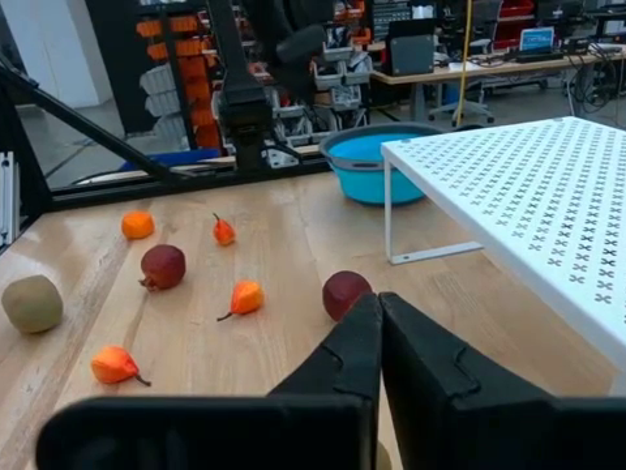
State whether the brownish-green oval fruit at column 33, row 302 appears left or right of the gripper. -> left
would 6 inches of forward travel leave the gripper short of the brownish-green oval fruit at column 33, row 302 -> yes
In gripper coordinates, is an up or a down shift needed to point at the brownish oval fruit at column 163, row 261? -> down
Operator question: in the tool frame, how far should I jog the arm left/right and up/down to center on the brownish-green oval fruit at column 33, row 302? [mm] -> left: 301 millimetres; down: 146 millimetres
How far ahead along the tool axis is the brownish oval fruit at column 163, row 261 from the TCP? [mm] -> 324 millimetres
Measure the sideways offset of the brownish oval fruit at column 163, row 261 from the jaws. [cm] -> left: 19.7 centimetres
